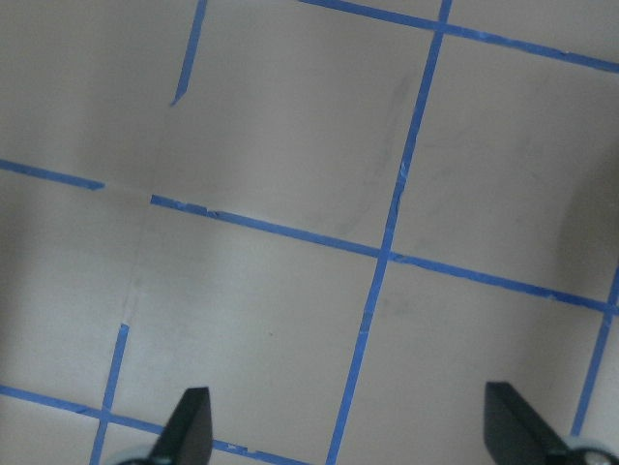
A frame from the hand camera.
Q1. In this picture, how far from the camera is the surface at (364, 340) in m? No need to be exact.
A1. about 0.46 meters

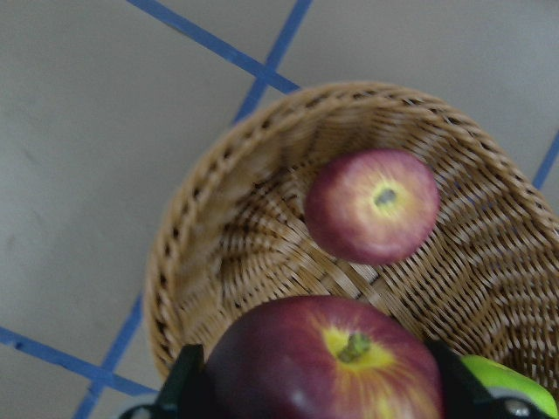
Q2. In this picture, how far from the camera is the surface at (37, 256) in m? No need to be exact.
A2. about 0.26 meters

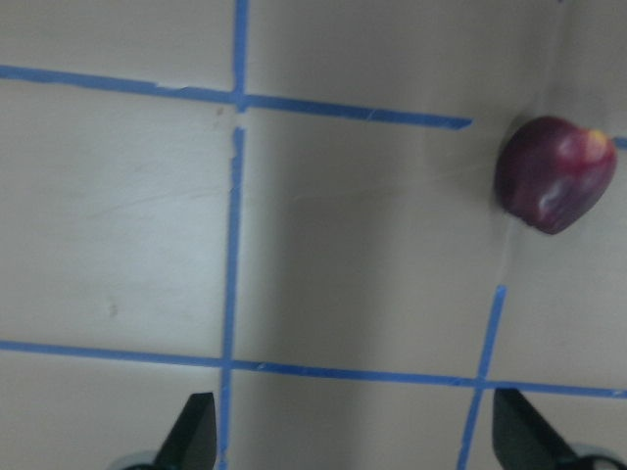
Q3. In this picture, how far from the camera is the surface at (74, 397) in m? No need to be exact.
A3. about 0.48 meters

